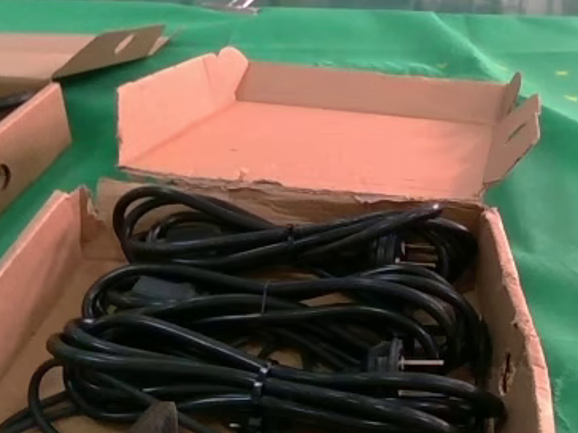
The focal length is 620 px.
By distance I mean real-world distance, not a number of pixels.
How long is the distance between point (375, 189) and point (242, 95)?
201 mm

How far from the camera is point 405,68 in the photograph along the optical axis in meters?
0.572

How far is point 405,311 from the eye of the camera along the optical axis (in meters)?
0.292

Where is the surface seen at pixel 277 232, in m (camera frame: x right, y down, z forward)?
(-0.006, 0.008, 0.340)

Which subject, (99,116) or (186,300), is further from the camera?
(99,116)

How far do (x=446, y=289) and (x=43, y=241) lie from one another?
20.7cm

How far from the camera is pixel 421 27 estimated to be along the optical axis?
65.3 centimetres

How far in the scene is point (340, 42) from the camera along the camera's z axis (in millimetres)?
638

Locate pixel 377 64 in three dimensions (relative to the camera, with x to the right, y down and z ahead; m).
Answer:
(0.085, -0.147, 0.588)

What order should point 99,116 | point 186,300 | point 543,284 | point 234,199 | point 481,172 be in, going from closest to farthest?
point 186,300
point 543,284
point 234,199
point 481,172
point 99,116

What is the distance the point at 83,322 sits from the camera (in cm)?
30.6

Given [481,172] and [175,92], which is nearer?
[481,172]

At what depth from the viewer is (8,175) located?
1.423 feet

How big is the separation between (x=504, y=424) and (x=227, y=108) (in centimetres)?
35.6

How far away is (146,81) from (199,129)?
0.058 m

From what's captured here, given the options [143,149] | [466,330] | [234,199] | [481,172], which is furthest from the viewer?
[143,149]

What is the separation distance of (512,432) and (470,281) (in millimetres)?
101

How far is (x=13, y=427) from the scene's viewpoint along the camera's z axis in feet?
0.973

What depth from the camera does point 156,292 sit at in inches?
12.98

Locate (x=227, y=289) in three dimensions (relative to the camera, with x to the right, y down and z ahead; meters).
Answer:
(-0.030, 0.036, 0.325)

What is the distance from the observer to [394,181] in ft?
1.307

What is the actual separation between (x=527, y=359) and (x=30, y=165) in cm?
36.0

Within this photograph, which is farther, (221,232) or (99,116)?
(99,116)
